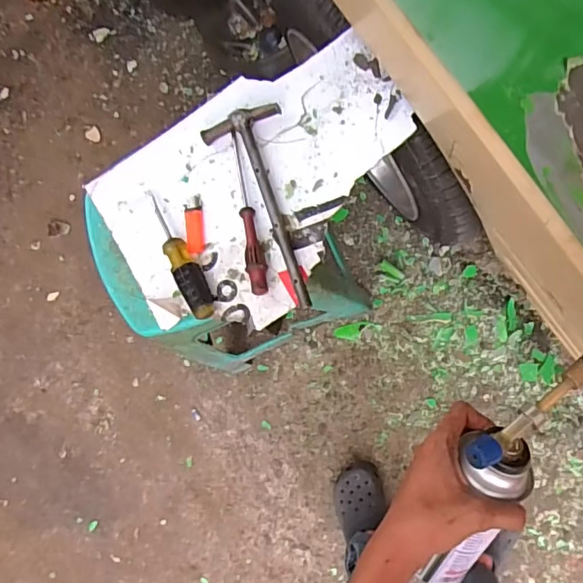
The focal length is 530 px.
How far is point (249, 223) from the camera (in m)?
0.645
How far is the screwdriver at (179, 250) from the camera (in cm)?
66.2
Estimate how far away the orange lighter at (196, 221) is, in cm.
68.1
